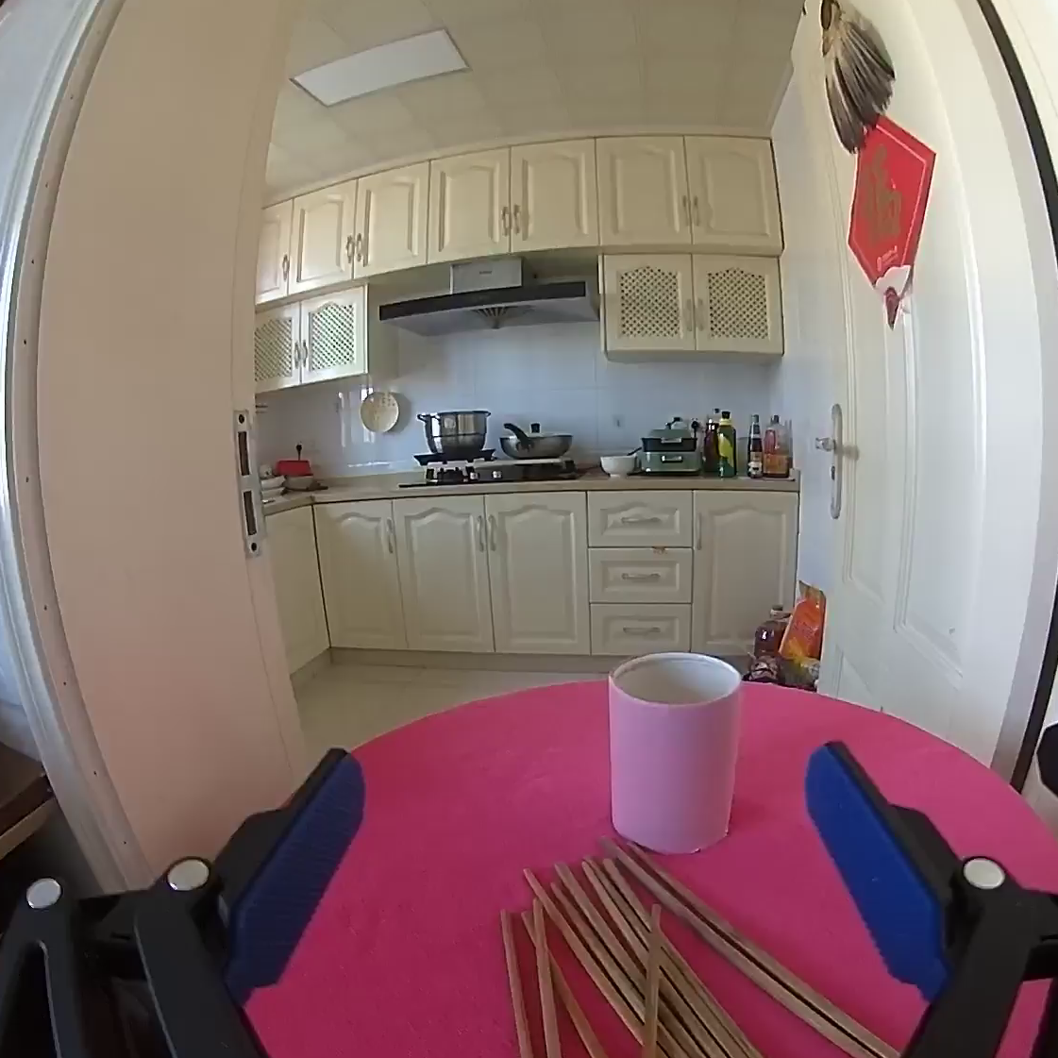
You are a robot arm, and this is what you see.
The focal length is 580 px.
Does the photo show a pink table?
yep
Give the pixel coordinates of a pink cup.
x=675, y=752
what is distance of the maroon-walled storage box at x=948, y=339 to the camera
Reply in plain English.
This photo doesn't show any maroon-walled storage box.
